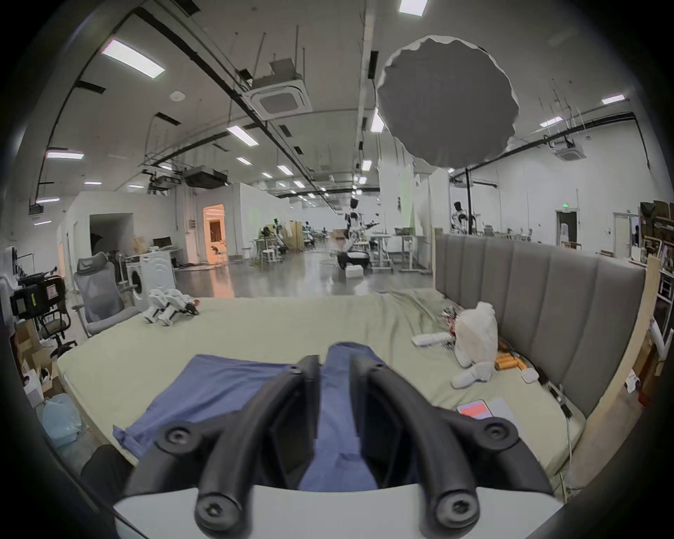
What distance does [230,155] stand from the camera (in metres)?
7.23

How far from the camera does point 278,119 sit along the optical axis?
18.843ft

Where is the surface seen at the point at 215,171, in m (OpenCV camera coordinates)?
(-4.569, -3.684, 5.993)

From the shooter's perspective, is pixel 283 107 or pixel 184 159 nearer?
pixel 283 107

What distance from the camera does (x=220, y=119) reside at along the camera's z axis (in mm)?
4707

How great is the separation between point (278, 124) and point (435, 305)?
26.723 ft

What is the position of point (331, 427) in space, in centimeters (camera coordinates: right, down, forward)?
(-1.3, 34.0, 34.3)

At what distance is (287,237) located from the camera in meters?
7.67

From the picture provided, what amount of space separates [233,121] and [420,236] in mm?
6764

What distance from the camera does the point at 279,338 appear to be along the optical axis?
2.439ft

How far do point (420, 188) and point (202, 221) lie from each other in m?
8.00

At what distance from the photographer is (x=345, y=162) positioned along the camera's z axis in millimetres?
7994

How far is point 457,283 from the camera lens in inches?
34.94

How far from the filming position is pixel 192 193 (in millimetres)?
6559

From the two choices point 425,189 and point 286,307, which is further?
point 425,189

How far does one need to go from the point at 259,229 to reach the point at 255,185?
2088 millimetres

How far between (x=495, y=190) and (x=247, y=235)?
12038 mm

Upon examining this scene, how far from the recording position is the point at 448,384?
1.380ft

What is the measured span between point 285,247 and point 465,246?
7.33m

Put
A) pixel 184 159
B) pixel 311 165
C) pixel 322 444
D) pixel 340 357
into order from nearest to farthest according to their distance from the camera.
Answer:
pixel 322 444, pixel 340 357, pixel 184 159, pixel 311 165

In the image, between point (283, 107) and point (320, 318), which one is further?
point (283, 107)

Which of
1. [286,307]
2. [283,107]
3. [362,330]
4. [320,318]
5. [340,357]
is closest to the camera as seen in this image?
[340,357]

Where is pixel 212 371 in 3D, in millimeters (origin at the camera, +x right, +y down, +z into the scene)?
(-399, 324, 504)
